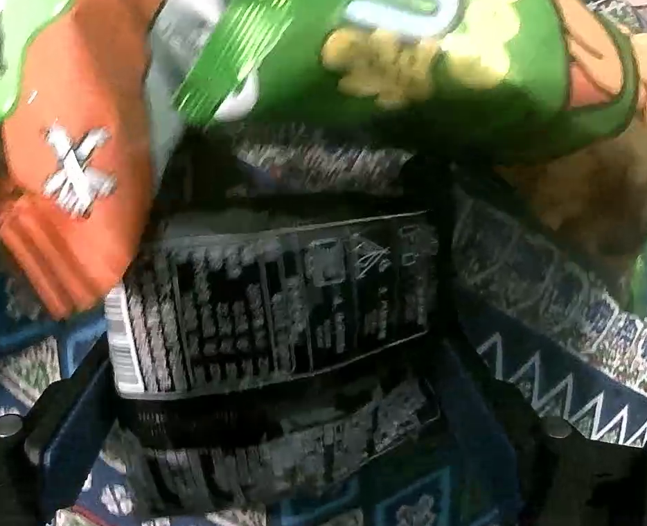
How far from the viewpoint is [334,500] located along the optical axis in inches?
4.74

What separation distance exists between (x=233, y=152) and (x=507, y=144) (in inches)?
2.88

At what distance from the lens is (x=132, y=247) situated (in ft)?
0.214

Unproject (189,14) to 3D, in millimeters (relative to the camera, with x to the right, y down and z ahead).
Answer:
(-30, -57, 82)

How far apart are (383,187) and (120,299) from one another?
0.249 ft

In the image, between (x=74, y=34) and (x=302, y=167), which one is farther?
(x=302, y=167)

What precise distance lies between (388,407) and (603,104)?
8.5 centimetres

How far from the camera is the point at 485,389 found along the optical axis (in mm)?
85

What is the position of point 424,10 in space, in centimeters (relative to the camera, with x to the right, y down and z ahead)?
(1.8, -4.3, 6.3)

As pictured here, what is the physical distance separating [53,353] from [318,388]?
82 millimetres

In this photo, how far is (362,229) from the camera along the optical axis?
9.3cm

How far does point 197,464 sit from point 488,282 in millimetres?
96

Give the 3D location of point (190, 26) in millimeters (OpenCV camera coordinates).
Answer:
(-30, -53, 83)

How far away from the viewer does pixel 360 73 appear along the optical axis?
0.073 meters

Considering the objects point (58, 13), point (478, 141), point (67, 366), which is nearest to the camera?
point (58, 13)

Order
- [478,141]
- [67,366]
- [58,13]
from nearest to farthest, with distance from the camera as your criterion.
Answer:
[58,13] → [478,141] → [67,366]

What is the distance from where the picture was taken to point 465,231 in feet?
0.407

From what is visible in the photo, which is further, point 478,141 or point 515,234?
point 515,234

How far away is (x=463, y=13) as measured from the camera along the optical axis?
0.201 feet

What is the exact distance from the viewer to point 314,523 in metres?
0.119

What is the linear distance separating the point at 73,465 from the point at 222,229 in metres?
0.059

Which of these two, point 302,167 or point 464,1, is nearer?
point 464,1

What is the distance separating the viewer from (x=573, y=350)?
127 mm
